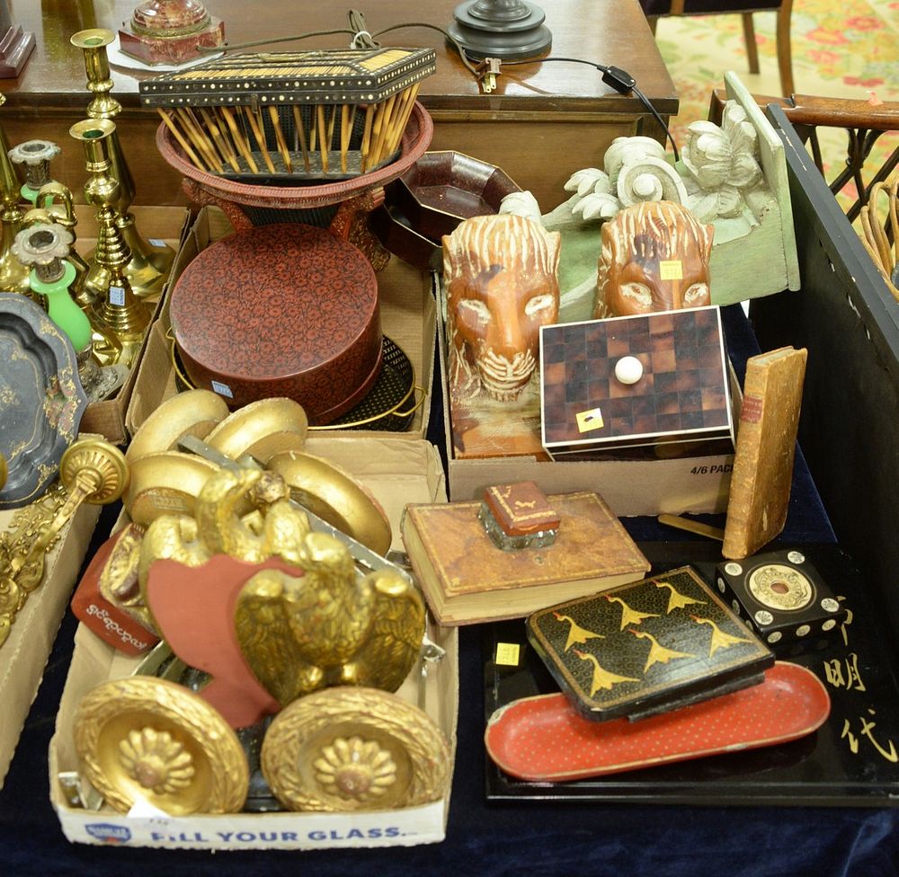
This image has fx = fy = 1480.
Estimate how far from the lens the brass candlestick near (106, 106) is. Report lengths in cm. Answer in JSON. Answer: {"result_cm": 138}
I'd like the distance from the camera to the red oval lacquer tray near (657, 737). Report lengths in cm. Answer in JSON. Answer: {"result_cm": 110}
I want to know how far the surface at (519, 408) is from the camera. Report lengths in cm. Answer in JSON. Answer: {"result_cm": 128}
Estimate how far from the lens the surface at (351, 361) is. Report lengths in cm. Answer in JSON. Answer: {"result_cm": 130}
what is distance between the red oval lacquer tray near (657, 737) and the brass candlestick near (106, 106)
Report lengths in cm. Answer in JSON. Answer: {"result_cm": 76}
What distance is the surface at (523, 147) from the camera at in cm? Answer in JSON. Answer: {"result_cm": 155}
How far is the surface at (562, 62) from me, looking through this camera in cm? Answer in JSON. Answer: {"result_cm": 157}
